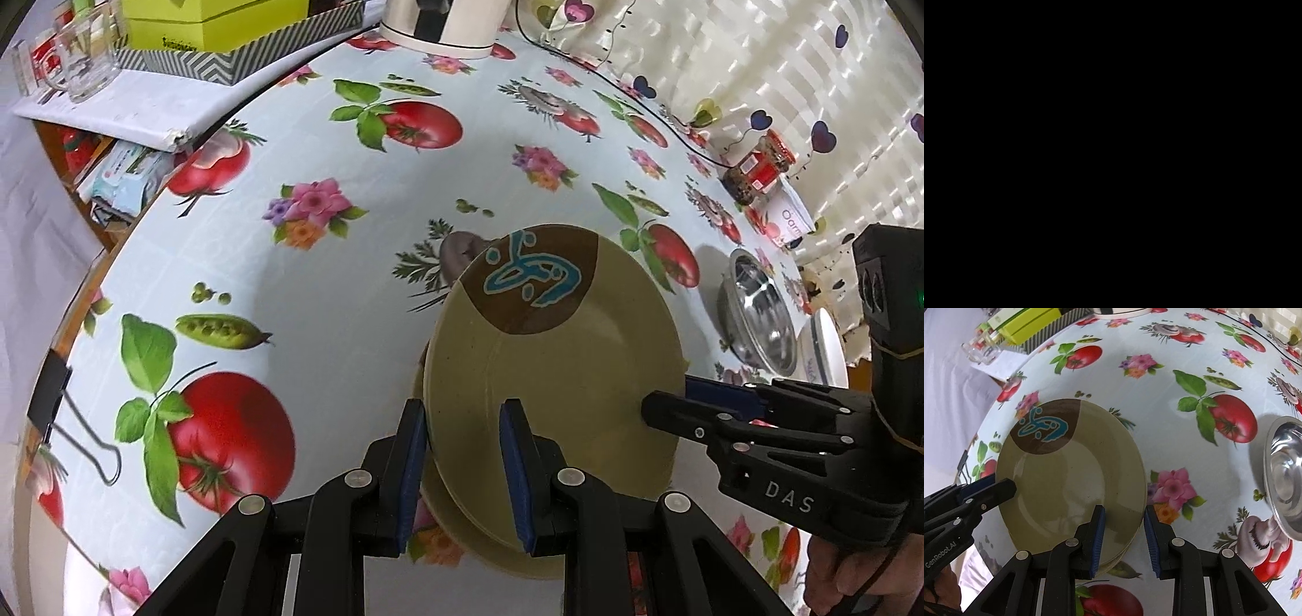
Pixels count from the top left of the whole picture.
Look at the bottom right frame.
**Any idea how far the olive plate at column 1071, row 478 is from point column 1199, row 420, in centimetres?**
14.3 cm.

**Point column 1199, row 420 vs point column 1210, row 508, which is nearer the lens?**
Point column 1210, row 508.

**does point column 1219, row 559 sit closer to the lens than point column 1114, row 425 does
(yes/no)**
Yes.

